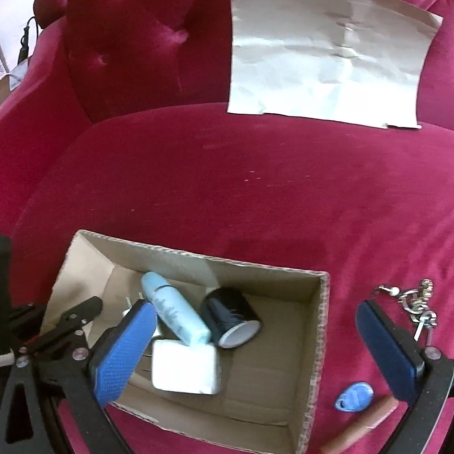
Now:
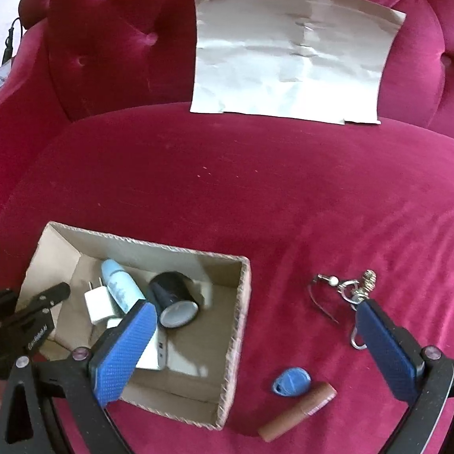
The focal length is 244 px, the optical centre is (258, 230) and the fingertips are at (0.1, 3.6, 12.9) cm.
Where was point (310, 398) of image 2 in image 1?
[373, 411]
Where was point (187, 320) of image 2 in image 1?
[247, 339]
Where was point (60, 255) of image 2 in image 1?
[91, 267]
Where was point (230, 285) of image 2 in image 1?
[300, 300]
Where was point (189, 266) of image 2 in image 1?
[252, 280]
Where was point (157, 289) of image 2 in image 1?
[215, 307]
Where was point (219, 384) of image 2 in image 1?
[298, 410]
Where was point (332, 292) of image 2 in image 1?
[392, 302]
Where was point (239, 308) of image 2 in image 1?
[323, 328]
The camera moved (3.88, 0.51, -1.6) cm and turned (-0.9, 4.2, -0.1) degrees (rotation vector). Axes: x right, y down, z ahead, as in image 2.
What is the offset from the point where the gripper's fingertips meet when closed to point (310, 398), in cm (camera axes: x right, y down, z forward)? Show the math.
Match in image 1: (373, 411)
Lens distortion: too large to triangulate
Depth ≈ 16.3 cm
Right of the camera ≈ 4.3 cm
Down from the camera ≈ 13.8 cm
From the fingertips = (right, down, depth) - fingertips = (4.3, 13.8, 16.3) - (0.1, 3.6, 12.9) = (4.2, 10.2, 3.4) cm
Between the fingers? no
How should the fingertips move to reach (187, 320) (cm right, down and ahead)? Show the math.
Match in image 1: (247, 339)
Lens distortion: too large to triangulate
Depth ≈ 19.5 cm
Right of the camera ≈ -6.1 cm
Down from the camera ≈ 7.8 cm
From the fingertips = (right, down, depth) - fingertips = (-6.1, 7.8, 19.5) - (0.1, 3.6, 12.9) = (-6.2, 4.2, 6.6) cm
Between the fingers? no
